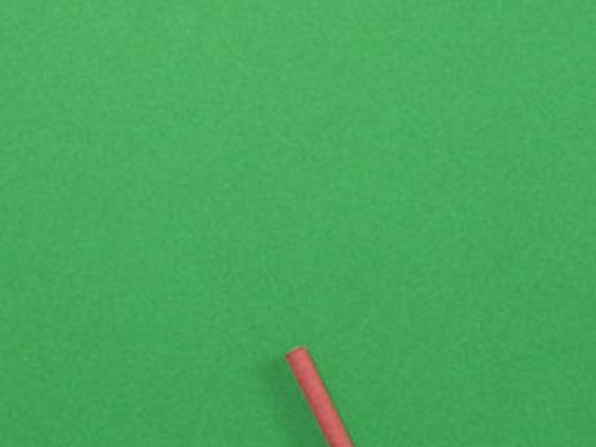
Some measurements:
The range from the camera to the surface at 556,334 is 115 millimeters.
The camera is separated from the surface at 551,28 by 115 millimeters.
Measured from the camera, the surface at 453,178 is 116 millimeters away.
The scene depth at the surface at 551,114 is 115 millimeters.
The distance between the lens and the surface at 369,86 is 117 millimeters.
From the viewpoint of this photo, the surface at 442,55 is 116 millimeters away.
Looking through the camera, the surface at 321,11 is about 118 millimeters away.
